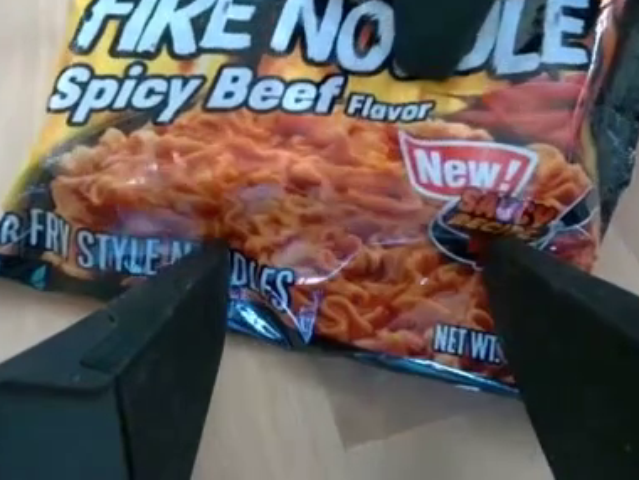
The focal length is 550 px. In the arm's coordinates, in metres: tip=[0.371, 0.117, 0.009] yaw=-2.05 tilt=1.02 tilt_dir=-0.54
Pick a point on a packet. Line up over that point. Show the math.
Packet: pixel (325, 160)
Where the gripper would land: (361, 271)
Gap right in the image ~ -0.009 m
Gap up in the image ~ 0.013 m
Image right, in the arm's axes = (cos(yaw), sin(yaw)) = (cos(-2.05), sin(-2.05)) = (-0.461, -0.887)
Image up, in the arm's axes = (-sin(yaw), cos(yaw)) = (0.887, -0.461)
Move = gap right * image right + gap up * image up = -0.009 * (-0.461, -0.887) + 0.013 * (0.887, -0.461) = (0.016, 0.002) m
New position = tip + move = (0.371, 0.117) + (0.016, 0.002) = (0.387, 0.119) m
Distance to move = sqrt(0.016**2 + 0.002**2) = 0.016 m
Lined up before moving (within 0.02 m)? 0.016 < 0.02, so yes
